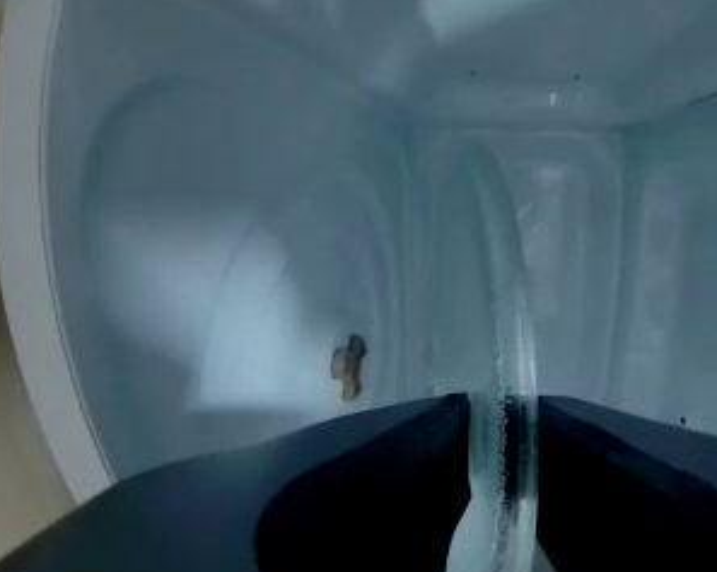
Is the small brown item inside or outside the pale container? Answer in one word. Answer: Inside
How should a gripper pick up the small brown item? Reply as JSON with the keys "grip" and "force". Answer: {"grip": "pinch it from two opposite sides", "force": "gentle"}
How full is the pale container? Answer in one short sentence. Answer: It is nearly empty.
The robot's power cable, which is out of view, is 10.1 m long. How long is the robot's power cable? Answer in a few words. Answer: 10.1 m long
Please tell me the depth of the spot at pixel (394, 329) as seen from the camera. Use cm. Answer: From the look of it, the spot at pixel (394, 329) is 24.6 cm from the camera.
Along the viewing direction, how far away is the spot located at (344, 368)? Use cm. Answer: The depth at the spot located at (344, 368) is 19.9 cm.
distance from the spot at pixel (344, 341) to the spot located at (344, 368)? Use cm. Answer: A straight line from the spot at pixel (344, 341) to the spot located at (344, 368) would be 1.4 cm long.
